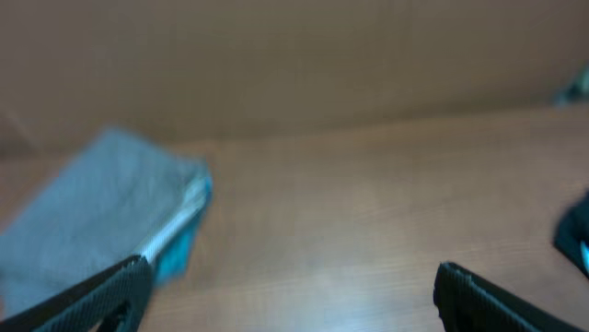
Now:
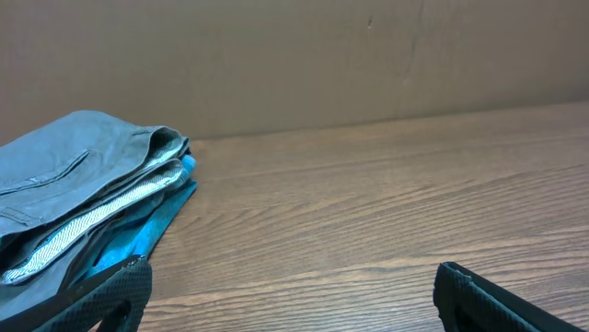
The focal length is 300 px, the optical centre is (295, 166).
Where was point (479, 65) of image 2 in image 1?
[453, 78]
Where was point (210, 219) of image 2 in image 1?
[226, 226]
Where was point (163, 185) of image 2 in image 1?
[195, 212]
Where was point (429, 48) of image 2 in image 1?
[409, 67]
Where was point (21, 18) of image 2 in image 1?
[57, 54]
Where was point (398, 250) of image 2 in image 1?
[355, 258]
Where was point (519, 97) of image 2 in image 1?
[485, 101]
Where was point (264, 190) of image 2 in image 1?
[264, 199]
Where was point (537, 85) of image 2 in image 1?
[502, 92]
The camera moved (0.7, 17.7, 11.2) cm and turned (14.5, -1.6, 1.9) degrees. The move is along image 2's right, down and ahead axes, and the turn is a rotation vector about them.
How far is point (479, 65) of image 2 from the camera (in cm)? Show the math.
Match in image 1: (453, 78)
Lens distortion: small
Without the rotation = (453, 78) rotated by (-14.5, 1.6, -1.9) degrees = (455, 151)
Parallax in y = 151 - 65 = 86 px
Pixels from centre = 151 - 166 = -15 px
Depth = (focal length * move down - pixels from centre * move ahead) / parallax = (300 * 17.7 - (-15) * 11.2) / 86 = (5310 - (-168)) / 86 = 5478 / 86 = 63.7 cm
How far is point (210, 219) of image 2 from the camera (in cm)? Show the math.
Match in image 1: (226, 226)
Lens distortion: small
Without the rotation = (226, 226) rotated by (-14.5, 1.6, -1.9) degrees = (233, 313)
Parallax in y = 313 - 219 = 94 px
Pixels from centre = 313 - 166 = 147 px
Depth = (focal length * move down - pixels from centre * move ahead) / parallax = (300 * 17.7 - 147 * 11.2) / 94 = (5310 - 1646.4) / 94 = 3663.6 / 94 = 39.0 cm
